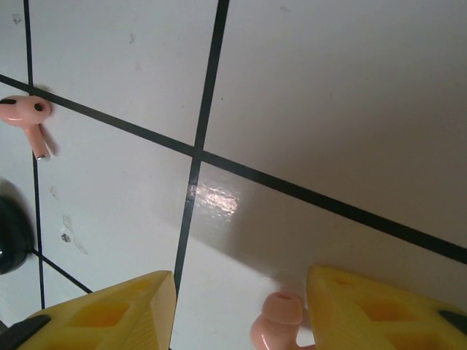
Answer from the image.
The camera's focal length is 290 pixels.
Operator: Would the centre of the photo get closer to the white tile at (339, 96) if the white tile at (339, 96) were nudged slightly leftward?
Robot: yes
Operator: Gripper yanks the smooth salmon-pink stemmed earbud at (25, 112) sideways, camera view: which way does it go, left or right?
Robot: right
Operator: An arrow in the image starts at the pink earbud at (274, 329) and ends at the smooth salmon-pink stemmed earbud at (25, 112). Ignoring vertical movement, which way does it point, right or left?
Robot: left
